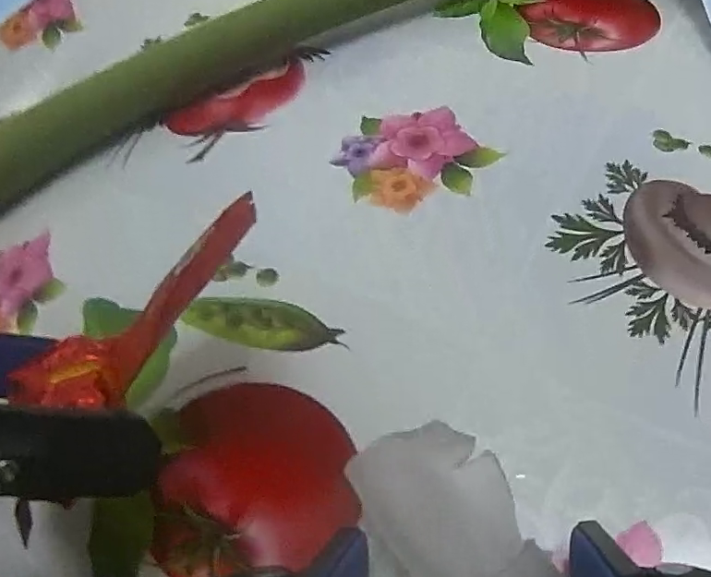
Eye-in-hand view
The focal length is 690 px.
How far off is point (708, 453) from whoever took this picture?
Its depth is about 17.1 centimetres.

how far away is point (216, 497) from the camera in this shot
19.2 centimetres, roughly.

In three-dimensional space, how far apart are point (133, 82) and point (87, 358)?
roughly 16.4 centimetres

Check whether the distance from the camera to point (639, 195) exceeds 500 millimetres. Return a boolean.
False

